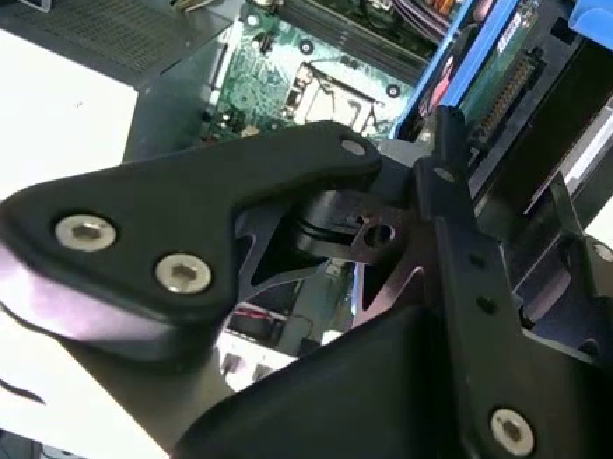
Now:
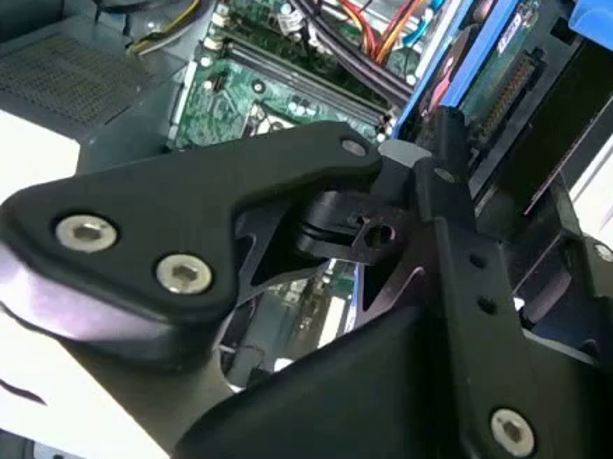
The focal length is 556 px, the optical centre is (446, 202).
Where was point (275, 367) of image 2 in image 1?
[322, 339]
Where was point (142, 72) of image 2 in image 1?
[189, 28]
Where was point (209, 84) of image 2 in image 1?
[256, 44]
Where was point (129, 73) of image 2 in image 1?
[177, 28]
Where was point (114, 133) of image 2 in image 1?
[166, 86]
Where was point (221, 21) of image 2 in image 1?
out of view
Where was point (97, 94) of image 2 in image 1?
[148, 45]
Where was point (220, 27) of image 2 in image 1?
out of view
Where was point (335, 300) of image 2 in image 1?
hidden
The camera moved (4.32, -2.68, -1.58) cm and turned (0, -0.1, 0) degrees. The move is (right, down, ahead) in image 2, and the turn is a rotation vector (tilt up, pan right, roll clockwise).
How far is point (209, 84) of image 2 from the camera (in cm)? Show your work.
Same point in image 1: (256, 44)
Lens distortion: small
Without the rotation = (256, 44) rotated by (0, 0.1, 0) degrees = (257, 44)
Parallax in x = 257 - 209 = 48 px
Pixels from centre = 257 - 446 = -189 px
Depth = (focal length * move right - pixels from centre * move ahead) / parallax = (556 * 4.32 - (-189) * (-1.58)) / 48 = (2401.92 - 298.62) / 48 = 2103.3 / 48 = 43.8 cm
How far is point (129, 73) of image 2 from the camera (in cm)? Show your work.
Same point in image 1: (177, 28)
Lens distortion: small
Without the rotation = (177, 28) rotated by (0, 0.1, 0) degrees = (178, 28)
Parallax in x = 178 - 129 = 49 px
Pixels from centre = 178 - 446 = -268 px
Depth = (focal length * move right - pixels from centre * move ahead) / parallax = (556 * 4.32 - (-268) * (-1.58)) / 49 = (2401.92 - 423.44) / 49 = 1978.48 / 49 = 40.4 cm
